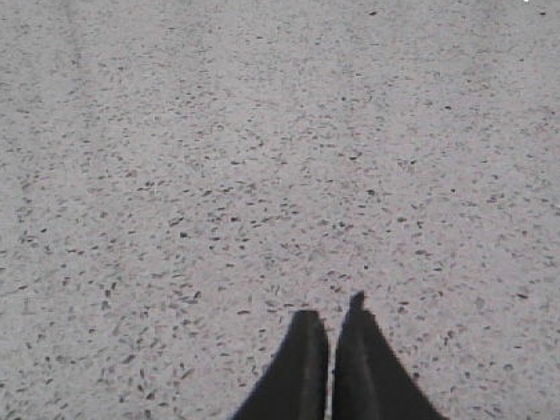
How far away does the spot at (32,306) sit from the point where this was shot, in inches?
7.7 in
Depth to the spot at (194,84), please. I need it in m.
0.304 m
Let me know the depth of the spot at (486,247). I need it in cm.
20.7 cm
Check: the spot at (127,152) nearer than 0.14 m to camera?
no
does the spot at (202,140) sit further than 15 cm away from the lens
yes
